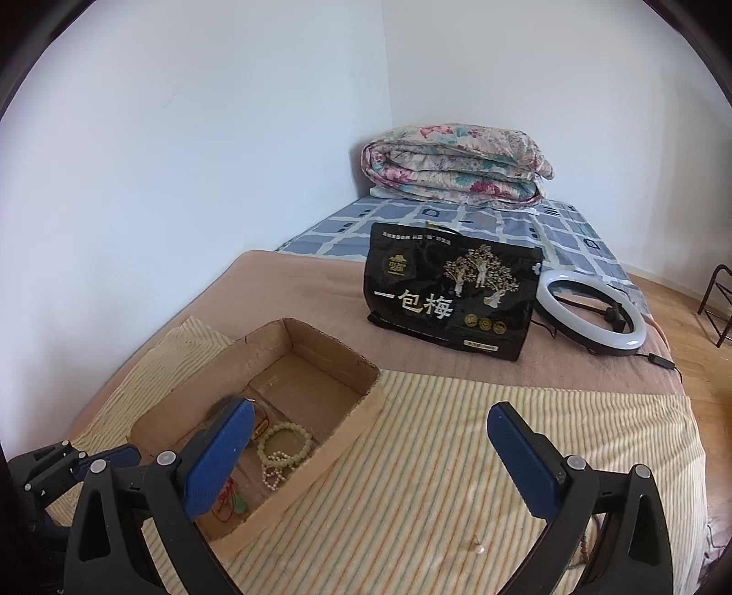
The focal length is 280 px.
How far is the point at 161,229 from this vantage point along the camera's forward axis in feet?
1.389

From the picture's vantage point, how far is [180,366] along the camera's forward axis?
0.362m

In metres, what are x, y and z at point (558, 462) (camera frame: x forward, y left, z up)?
(0.061, -0.056, -0.043)

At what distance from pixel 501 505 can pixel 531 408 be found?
0.126 metres

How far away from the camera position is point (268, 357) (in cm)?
35.6

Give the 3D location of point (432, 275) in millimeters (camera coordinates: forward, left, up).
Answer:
(362, -85, 55)

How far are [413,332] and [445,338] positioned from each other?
0.052 m

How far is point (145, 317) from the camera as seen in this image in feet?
1.410

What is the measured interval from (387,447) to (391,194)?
40.23 inches

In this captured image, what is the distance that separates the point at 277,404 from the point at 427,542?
0.223m

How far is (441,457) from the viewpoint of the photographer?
0.824ft

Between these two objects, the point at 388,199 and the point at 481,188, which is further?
the point at 388,199

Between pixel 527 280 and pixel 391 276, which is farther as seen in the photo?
pixel 391 276

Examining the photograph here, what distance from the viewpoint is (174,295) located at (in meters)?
0.490

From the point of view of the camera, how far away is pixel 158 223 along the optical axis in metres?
0.415

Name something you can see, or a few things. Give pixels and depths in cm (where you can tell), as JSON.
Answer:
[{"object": "ring light", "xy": [590, 311]}, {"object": "black snack bag", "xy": [449, 297], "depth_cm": 35.9}, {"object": "striped cloth", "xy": [458, 435], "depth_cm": 26.8}, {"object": "box", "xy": [362, 412], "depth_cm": 25.3}, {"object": "watch", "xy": [262, 419], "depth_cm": 28.8}, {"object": "folded floral quilt", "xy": [458, 169], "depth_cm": 91.7}]

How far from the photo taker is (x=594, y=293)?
0.441 metres

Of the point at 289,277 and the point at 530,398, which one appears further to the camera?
the point at 289,277
